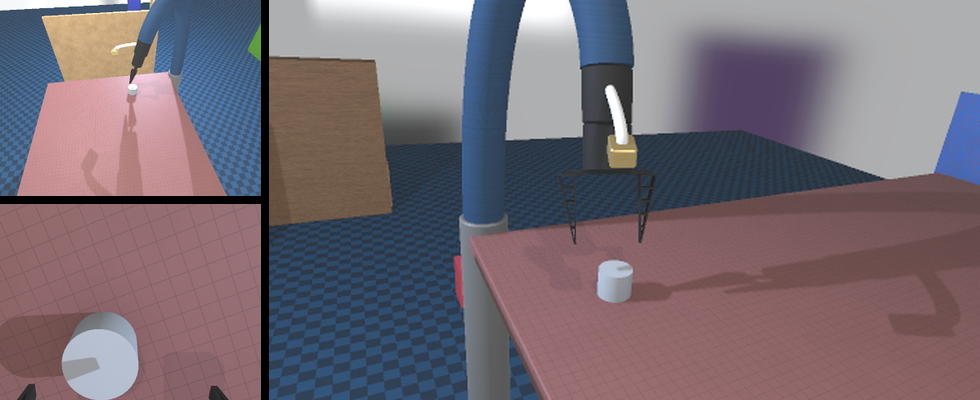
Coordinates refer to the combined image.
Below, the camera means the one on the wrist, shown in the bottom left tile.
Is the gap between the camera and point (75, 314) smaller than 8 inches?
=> No.
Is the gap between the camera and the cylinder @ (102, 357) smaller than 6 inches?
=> No.
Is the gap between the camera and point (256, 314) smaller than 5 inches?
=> No.
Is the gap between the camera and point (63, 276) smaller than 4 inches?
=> No.
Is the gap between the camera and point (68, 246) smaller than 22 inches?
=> Yes.
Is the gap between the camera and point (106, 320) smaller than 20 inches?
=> Yes.
